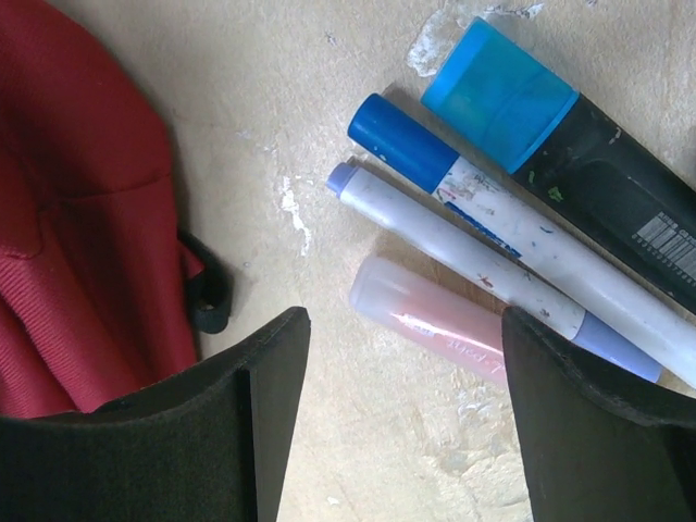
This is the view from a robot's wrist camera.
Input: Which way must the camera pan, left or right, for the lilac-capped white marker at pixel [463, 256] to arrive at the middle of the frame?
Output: right
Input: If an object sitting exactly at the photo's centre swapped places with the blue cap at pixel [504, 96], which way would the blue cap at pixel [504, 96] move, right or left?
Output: left
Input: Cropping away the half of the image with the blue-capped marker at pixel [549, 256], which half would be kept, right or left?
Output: left
